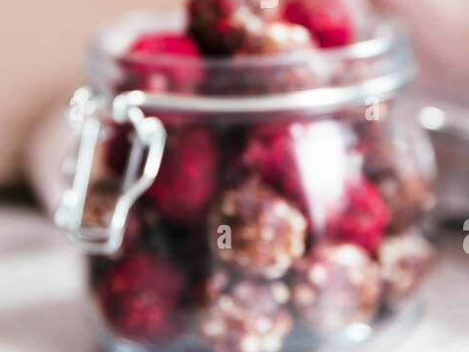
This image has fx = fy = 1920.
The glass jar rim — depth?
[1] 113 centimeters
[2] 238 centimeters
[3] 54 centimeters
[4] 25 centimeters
3
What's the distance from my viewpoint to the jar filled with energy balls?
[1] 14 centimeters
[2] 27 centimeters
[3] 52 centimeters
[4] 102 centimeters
3
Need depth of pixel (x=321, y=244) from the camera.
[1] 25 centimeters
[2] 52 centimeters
2
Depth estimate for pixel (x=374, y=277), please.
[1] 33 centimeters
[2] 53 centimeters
2
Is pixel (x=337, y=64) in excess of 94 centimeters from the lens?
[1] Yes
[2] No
2
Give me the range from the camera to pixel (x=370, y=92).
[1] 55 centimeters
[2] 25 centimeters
1
